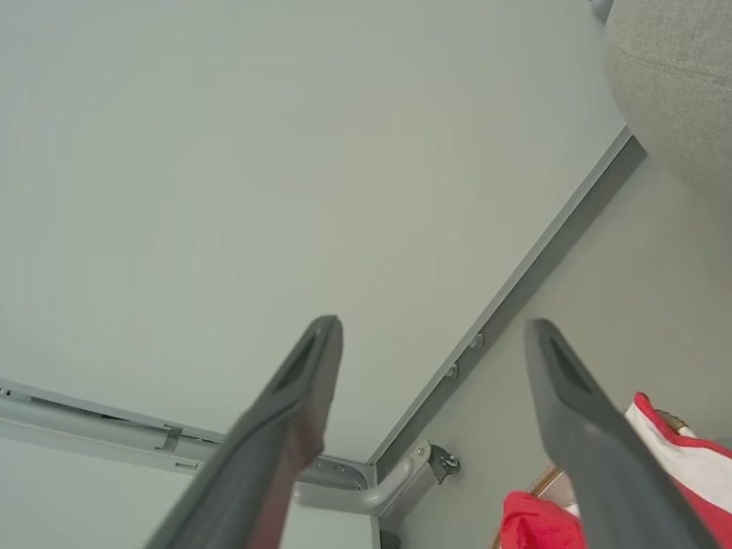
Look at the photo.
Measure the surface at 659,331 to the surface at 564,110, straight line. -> 0.329 m
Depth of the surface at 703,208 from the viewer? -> 0.556 m
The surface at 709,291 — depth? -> 0.508 m
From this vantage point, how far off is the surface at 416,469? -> 0.833 m
